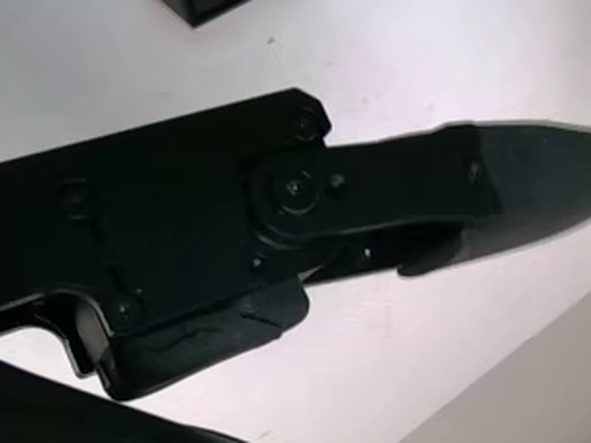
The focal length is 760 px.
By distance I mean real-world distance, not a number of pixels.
Going straight from pixel (x=330, y=432) to pixel (x=478, y=83) covers 0.297m.
Going straight from pixel (x=73, y=14) to pixel (x=288, y=54) covers 0.092m.
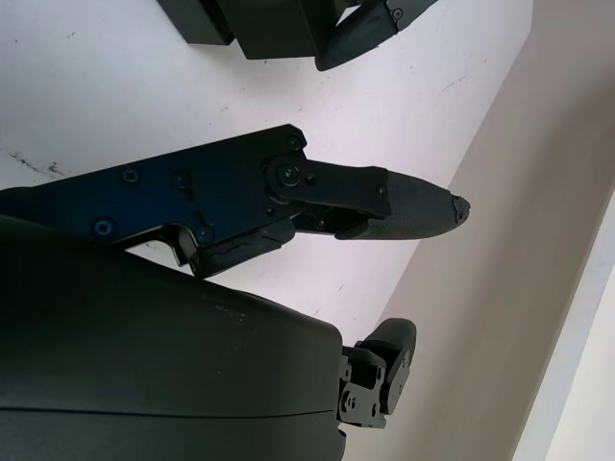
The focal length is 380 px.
Going straight from pixel (x=301, y=299) to pixel (x=480, y=269) covers 0.644m.
Going straight from pixel (x=504, y=124) to pixel (x=471, y=379) covers 0.609m.
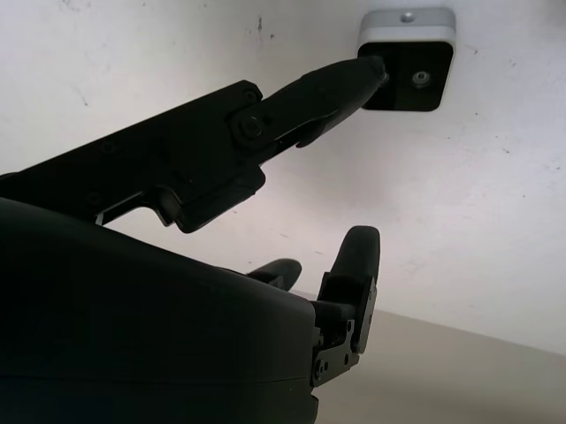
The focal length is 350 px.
Going straight from pixel (x=519, y=39) to pixel (x=502, y=279) covers 0.292m.
Going straight from pixel (x=178, y=98) to pixel (x=457, y=14) covers 0.178m.
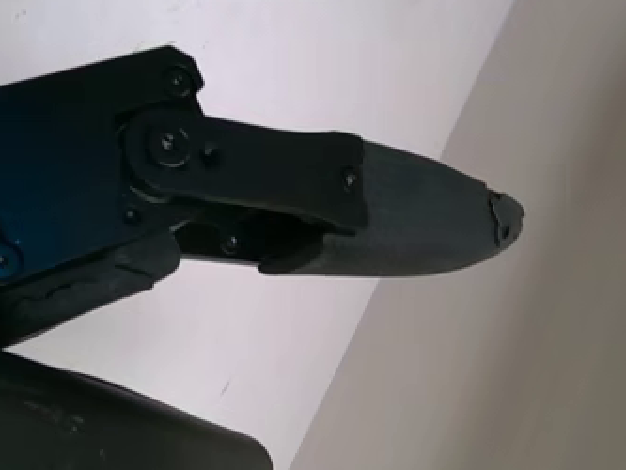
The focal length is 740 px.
Going straight from pixel (x=4, y=286) to pixel (x=250, y=407) covers 0.465m.
Going straight from pixel (x=610, y=450) to pixel (x=476, y=403) covers 0.153m.
